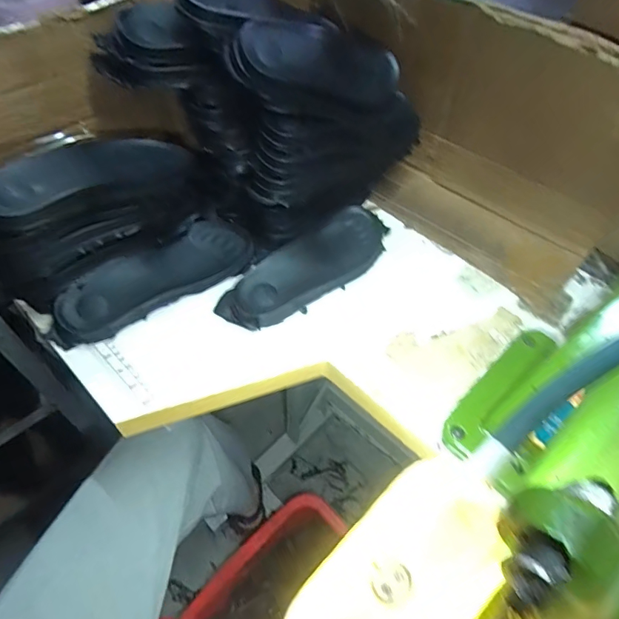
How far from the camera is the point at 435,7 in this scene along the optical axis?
54.0cm

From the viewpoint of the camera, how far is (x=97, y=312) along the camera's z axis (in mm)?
512

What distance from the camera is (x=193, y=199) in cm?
56.8

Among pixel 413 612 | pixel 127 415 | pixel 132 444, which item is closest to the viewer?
pixel 413 612

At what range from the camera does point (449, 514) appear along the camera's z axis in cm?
12.8

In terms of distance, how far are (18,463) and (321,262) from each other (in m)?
0.822

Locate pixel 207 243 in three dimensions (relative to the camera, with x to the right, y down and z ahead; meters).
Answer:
(-0.132, -0.085, 0.581)

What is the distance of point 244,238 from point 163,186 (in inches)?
4.61

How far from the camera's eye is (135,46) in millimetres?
525

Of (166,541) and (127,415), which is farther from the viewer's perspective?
(166,541)

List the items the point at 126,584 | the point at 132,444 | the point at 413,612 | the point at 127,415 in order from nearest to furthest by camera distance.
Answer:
the point at 413,612
the point at 127,415
the point at 126,584
the point at 132,444

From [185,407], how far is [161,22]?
0.445 m

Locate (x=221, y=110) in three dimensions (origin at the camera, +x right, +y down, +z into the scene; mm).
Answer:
(-108, -244, 549)

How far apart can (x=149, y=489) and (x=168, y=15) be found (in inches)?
22.18

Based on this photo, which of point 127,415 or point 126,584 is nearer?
point 127,415

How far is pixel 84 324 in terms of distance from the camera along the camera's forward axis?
0.503 meters

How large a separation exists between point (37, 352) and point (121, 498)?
38.7 cm

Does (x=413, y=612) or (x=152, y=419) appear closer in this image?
(x=413, y=612)

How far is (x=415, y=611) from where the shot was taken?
4.91 inches

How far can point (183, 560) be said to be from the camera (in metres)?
1.070

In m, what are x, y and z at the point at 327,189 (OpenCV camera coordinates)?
(0.024, -0.159, 0.593)

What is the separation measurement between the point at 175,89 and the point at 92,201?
17.9 cm

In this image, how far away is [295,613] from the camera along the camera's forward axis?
13.0 centimetres
